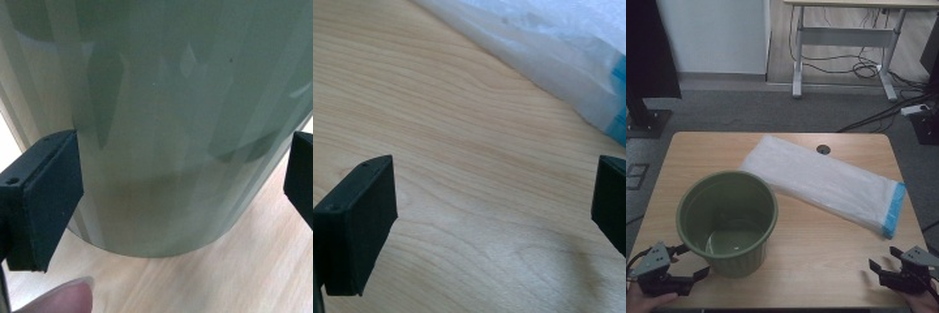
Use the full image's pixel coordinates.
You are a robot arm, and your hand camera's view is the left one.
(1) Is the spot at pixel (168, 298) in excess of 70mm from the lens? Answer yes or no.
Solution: Yes
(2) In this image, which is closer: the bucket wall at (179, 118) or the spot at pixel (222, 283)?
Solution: The bucket wall at (179, 118)
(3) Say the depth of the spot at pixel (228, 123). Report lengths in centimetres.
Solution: 10.0cm
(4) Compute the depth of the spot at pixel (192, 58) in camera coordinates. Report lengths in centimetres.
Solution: 8.1cm
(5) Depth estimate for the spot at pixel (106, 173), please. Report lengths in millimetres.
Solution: 109mm
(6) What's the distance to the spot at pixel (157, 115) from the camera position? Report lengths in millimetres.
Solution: 96mm
